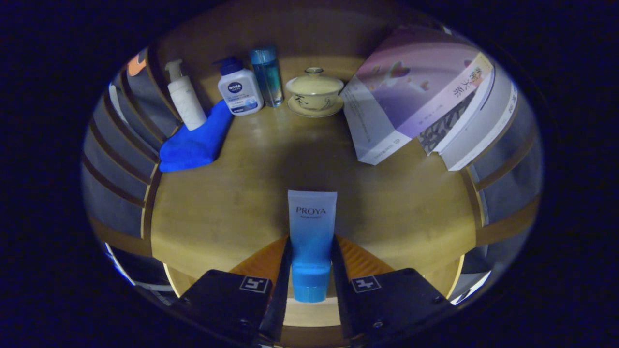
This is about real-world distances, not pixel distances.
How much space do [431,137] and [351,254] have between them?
0.694 feet

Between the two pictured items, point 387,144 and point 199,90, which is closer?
point 387,144

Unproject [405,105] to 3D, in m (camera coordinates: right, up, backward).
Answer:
(0.085, 0.076, -0.111)

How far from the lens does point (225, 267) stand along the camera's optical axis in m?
0.125

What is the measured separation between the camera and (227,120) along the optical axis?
0.733 feet

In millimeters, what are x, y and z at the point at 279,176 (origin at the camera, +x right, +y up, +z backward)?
(-40, 0, -182)

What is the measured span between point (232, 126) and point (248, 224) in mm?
191

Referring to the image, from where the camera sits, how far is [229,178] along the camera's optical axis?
0.595 feet

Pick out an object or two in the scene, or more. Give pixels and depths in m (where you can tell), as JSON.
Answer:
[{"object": "blue cloth", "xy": [196, 140], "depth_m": 0.191}, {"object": "lidded cup", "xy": [315, 89], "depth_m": 0.174}, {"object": "clear blue bottle", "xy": [267, 75]}, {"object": "white pump bottle", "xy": [186, 96]}, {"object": "tube", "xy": [311, 237], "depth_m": 0.121}, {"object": "countertop", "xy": [232, 203], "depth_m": 0.165}]

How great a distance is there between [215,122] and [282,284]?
276 mm

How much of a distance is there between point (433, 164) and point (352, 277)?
0.215 m

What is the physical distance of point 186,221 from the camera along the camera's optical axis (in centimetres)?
14.9

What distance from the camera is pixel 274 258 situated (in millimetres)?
94

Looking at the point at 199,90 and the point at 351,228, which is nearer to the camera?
the point at 351,228

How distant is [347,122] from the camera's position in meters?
0.208

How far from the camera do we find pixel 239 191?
17.2 centimetres

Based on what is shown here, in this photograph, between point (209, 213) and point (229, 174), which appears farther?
point (229, 174)

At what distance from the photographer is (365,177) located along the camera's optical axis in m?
0.177
